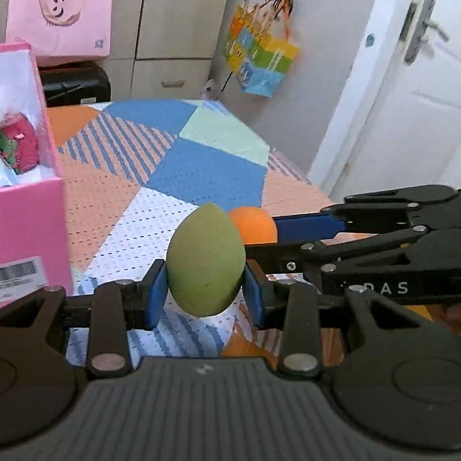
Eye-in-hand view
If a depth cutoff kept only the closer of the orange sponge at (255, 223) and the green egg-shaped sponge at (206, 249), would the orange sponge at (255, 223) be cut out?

Yes

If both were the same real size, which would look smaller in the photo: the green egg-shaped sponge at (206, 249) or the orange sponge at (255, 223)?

The orange sponge

